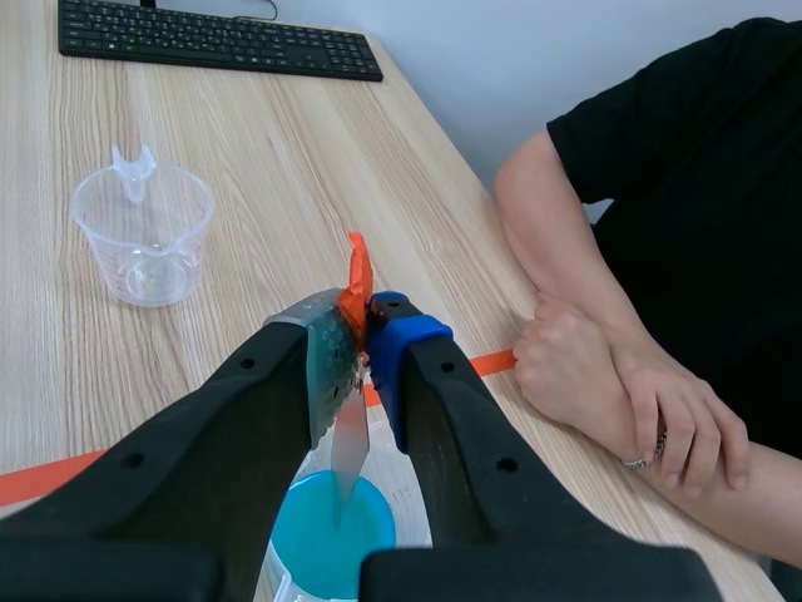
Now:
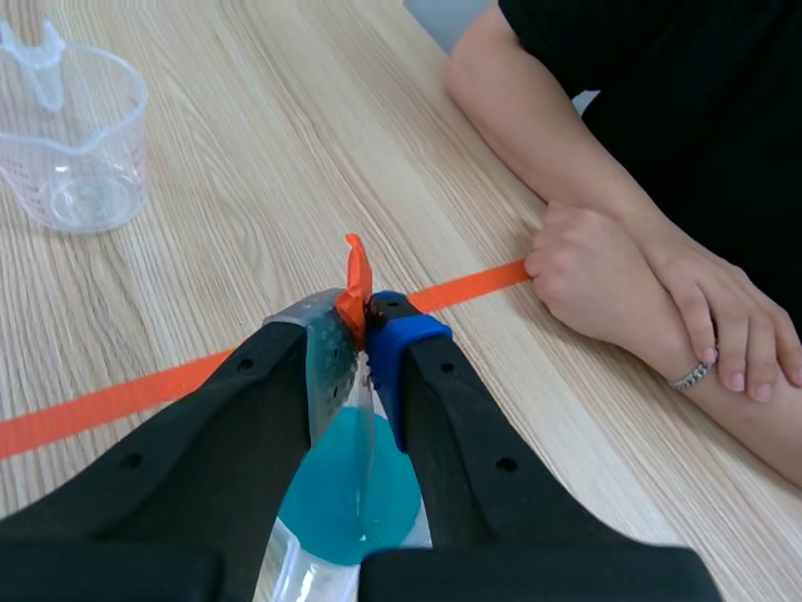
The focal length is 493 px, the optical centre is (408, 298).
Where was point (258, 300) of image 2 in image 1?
hidden
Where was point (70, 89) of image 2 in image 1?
[154, 195]
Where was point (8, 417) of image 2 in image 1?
[79, 453]
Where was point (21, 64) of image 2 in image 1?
[123, 178]
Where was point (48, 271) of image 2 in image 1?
[118, 335]
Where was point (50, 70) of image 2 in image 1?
[141, 180]
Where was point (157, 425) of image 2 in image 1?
on the gripper
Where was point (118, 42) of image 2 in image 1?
[190, 143]
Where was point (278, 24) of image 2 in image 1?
[321, 129]
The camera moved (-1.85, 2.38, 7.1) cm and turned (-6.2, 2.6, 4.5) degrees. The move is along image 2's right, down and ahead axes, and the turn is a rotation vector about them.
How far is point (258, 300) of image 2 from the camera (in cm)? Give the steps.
In image 1: hidden, so can't triangulate
Depth ≈ 32.6 cm
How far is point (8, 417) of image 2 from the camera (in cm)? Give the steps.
In image 1: (79, 453)
Lens distortion: too large to triangulate
Depth ≈ 24.8 cm
